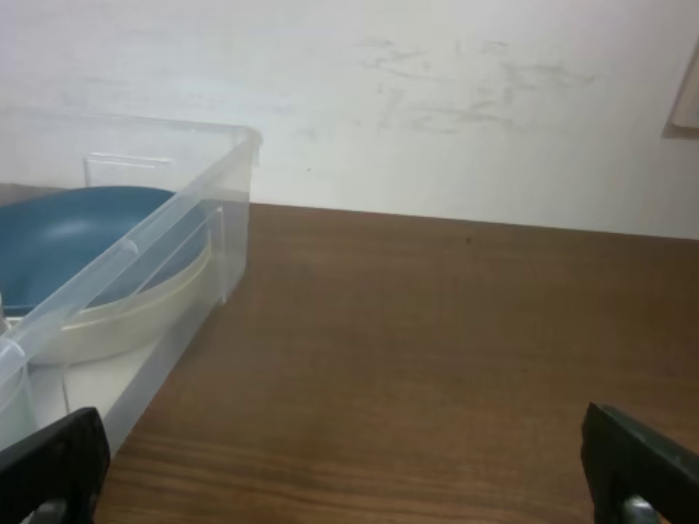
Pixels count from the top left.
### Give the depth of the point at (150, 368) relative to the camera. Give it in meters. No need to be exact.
roughly 0.32 m

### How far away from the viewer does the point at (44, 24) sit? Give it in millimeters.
roughly 536 mm

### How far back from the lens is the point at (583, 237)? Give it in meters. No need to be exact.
roughly 0.60 m

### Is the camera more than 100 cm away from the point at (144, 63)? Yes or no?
no

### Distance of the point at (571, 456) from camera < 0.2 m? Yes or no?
no

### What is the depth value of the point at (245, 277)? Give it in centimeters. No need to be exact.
roughly 46 cm

